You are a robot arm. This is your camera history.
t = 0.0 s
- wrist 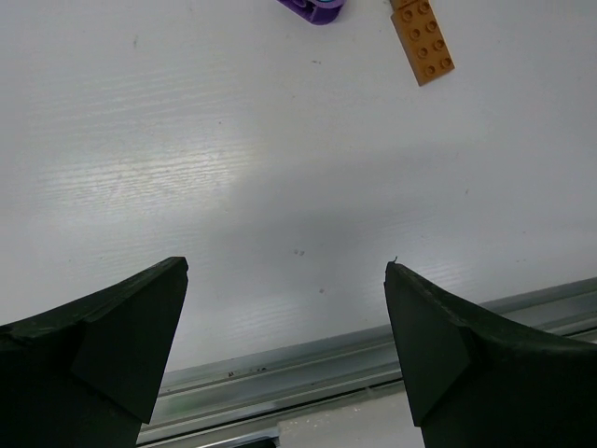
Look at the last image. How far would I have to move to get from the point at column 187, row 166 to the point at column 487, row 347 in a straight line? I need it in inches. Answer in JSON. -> {"result_in": 10.7}
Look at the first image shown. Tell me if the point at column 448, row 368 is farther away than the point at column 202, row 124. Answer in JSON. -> {"result": false}
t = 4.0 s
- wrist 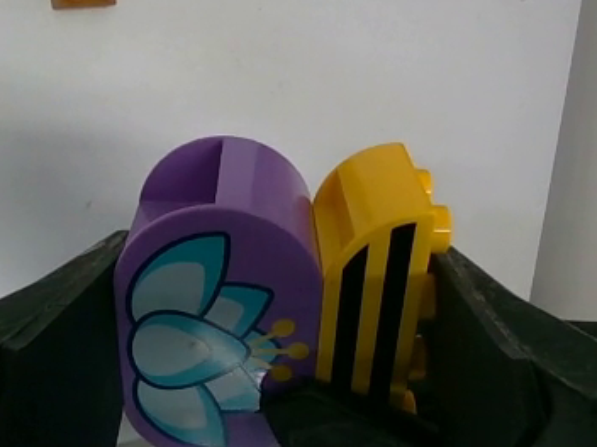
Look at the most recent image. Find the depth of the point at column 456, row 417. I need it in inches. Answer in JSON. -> {"result_in": 4.5}
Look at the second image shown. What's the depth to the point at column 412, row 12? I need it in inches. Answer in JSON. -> {"result_in": 20.4}
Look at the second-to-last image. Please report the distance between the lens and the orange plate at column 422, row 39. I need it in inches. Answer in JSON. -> {"result_in": 12.0}
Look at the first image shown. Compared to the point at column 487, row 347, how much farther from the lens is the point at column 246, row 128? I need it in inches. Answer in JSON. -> {"result_in": 9.1}
